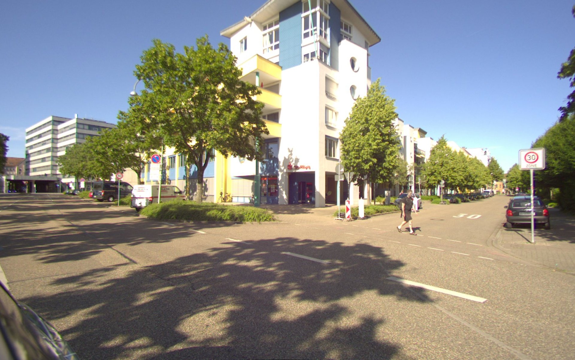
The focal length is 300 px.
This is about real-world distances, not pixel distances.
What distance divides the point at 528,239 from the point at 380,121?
504 inches

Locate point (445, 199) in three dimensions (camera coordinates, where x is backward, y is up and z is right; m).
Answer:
(-42.65, -2.82, 23.14)

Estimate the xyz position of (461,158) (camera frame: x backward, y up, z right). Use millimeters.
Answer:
(-50867, 3363, 30390)

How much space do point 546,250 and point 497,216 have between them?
1539 cm

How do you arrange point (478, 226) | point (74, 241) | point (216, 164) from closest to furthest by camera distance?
point (74, 241) → point (478, 226) → point (216, 164)

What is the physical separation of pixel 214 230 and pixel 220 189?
20.2m

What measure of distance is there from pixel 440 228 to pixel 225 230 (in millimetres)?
9591

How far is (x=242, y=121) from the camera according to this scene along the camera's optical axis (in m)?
18.4

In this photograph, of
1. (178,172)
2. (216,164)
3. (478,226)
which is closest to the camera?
(478,226)

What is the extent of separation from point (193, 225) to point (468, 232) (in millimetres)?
11887

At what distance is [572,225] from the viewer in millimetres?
14476

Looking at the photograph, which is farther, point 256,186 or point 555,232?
point 256,186

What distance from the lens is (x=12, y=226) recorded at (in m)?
13.1

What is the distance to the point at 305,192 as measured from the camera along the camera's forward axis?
31398 millimetres

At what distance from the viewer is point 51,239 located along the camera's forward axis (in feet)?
30.5

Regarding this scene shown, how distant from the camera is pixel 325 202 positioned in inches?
1038

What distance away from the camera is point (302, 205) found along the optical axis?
2786 cm

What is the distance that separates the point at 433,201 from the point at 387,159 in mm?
35876

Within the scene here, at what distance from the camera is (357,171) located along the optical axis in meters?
22.5

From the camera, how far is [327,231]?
1229 centimetres

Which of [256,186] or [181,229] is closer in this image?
[181,229]

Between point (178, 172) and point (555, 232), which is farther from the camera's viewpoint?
point (178, 172)

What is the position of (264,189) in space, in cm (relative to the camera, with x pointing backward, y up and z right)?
(-2995, -106, -182)
